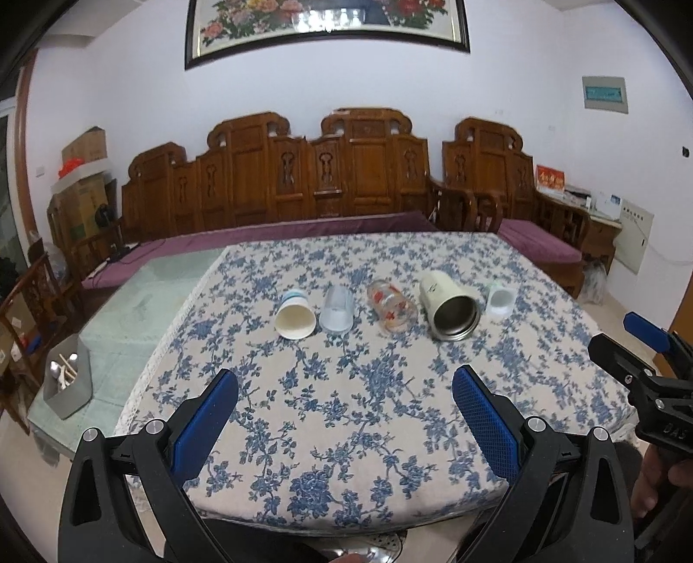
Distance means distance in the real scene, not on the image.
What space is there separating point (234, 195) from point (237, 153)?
0.857 feet

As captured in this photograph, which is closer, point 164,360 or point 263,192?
point 164,360

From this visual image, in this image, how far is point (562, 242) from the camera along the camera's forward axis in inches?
42.76

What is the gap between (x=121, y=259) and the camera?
1195 millimetres

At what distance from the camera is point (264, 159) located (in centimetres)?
135.1

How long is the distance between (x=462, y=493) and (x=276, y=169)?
62.38 inches

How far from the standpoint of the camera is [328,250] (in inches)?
30.58

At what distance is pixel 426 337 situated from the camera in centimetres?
45.0

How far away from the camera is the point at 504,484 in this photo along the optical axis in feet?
0.702

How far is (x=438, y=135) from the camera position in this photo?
52.79 inches

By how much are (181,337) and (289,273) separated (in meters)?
0.313

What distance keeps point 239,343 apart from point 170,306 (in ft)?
0.914

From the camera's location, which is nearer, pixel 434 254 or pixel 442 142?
pixel 434 254

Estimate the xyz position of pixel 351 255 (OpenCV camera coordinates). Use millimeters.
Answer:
(16, -109, 745)

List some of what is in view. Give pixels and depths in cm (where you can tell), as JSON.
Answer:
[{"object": "table", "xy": [355, 433], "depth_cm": 30.3}, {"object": "white paper cup", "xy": [296, 318], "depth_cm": 44.9}, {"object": "carved wooden sofa", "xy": [303, 182], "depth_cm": 140.6}, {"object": "clear plastic cup", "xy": [337, 311]}, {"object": "cream steel-lined mug", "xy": [448, 305]}, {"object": "small white cup", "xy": [500, 300], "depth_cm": 47.6}]

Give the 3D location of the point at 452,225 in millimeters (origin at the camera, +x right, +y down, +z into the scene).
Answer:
(488, -315, 1126)

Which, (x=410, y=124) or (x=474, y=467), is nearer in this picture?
(x=474, y=467)

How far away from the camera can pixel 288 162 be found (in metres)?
1.364
